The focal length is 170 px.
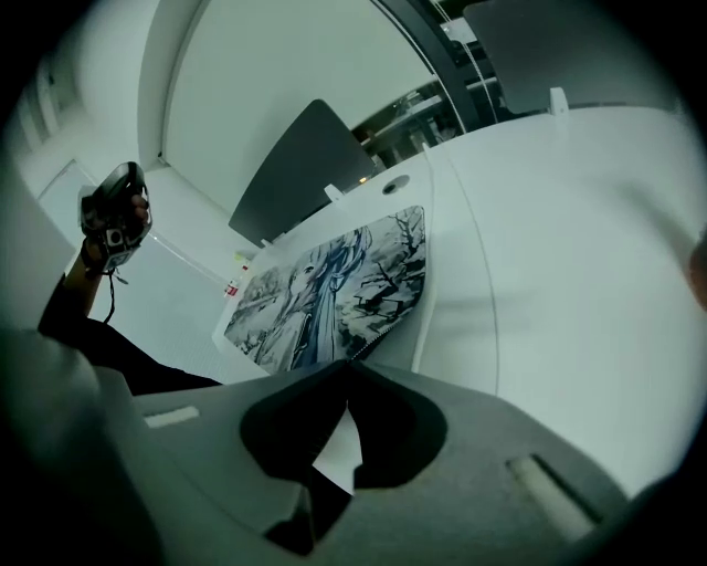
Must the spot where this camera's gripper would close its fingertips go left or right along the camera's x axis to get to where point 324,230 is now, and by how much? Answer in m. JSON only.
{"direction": "left", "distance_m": 0.067}

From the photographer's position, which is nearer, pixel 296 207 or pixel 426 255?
pixel 426 255

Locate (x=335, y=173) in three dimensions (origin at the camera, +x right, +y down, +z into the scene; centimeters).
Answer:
(-4.7, -30.3, 42.6)

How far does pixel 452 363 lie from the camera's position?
4.53 inches

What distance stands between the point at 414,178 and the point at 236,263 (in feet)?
3.69

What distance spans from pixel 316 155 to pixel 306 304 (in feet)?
1.29

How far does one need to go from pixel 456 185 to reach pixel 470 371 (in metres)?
0.25

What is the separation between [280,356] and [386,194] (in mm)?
378

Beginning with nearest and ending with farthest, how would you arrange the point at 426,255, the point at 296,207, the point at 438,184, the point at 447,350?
the point at 447,350, the point at 426,255, the point at 438,184, the point at 296,207

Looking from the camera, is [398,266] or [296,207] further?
[296,207]

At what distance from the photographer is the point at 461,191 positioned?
196 mm

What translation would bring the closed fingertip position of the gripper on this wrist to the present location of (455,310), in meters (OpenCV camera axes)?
(0.101, -0.025, 0.029)

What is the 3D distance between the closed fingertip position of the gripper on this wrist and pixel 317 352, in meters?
0.12

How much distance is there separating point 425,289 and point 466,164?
0.24m

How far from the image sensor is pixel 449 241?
175 millimetres

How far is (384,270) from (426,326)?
9.5 cm

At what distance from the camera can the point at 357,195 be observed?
1.382 feet

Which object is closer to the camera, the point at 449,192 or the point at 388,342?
the point at 388,342

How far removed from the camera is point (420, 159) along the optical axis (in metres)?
0.32

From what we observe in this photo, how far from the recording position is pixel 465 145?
9.46 inches

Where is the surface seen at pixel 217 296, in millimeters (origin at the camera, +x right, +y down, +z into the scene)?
(-845, 109, 874)

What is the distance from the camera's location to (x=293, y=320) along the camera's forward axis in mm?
296

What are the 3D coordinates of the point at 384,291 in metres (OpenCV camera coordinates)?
(0.040, 0.014, 0.199)

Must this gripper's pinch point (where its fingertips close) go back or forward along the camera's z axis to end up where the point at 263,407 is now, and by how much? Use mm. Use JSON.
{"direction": "back", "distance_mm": 56}

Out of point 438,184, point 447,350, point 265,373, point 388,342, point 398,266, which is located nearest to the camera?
point 447,350

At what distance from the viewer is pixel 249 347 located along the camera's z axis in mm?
364

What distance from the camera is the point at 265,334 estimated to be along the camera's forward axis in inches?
13.39
